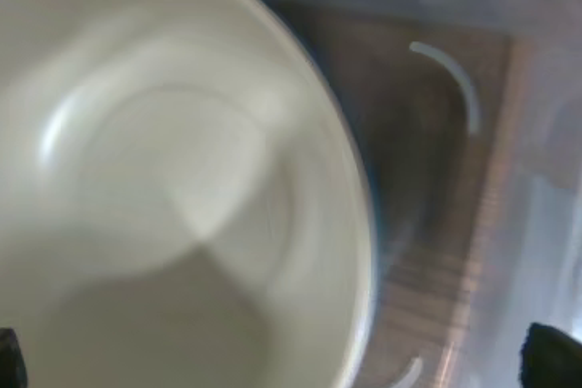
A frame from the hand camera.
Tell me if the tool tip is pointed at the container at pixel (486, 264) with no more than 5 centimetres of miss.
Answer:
no
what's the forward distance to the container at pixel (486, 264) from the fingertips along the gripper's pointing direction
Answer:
About 8.7 centimetres, forward only.
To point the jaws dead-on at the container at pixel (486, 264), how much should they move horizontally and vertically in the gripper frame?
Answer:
Shift 8.3 centimetres right and 4.0 centimetres down.
